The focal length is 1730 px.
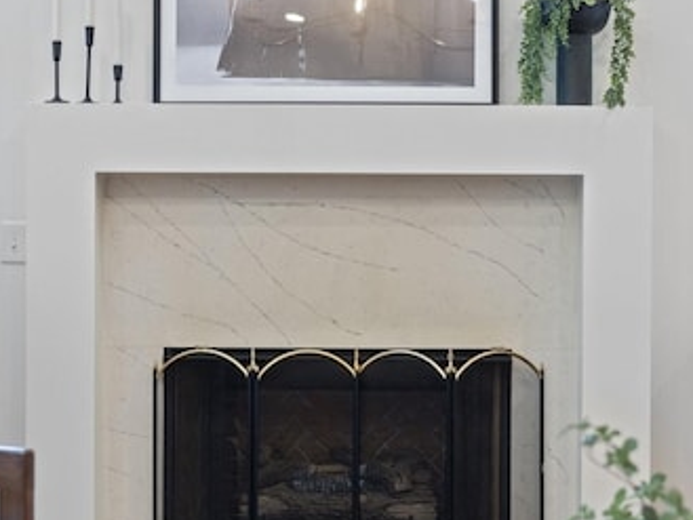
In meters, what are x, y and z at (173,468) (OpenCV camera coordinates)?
(-0.51, 0.62, 5.17)

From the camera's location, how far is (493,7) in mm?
5205

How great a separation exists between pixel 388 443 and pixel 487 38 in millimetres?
1239

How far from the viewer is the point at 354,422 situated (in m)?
5.09

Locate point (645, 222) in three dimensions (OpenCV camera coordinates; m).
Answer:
(0.87, -0.11, 5.02)

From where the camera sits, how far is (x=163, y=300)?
5.25 meters

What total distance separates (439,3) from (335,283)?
0.89 meters

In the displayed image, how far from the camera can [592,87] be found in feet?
17.1

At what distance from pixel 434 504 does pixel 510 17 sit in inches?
58.1

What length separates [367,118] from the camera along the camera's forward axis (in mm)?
5059

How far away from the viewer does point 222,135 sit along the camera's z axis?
16.6 ft

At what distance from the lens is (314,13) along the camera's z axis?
523cm

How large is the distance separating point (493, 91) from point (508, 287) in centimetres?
59

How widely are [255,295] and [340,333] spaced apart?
28 cm

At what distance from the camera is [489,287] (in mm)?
5232

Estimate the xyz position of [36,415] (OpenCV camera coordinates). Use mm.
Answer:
(-894, 450, 5025)

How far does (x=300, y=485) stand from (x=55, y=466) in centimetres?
72

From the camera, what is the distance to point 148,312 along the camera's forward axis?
17.2 ft
